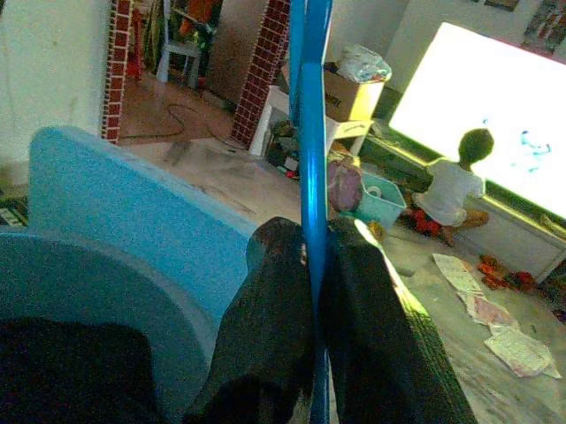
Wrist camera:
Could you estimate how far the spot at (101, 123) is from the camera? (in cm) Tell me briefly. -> About 132cm.
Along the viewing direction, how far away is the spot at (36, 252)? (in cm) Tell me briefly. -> Close to 31cm.
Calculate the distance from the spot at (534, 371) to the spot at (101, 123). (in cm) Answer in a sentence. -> I'd say 186cm.
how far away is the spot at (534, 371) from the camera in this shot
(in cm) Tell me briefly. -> Close to 132cm.
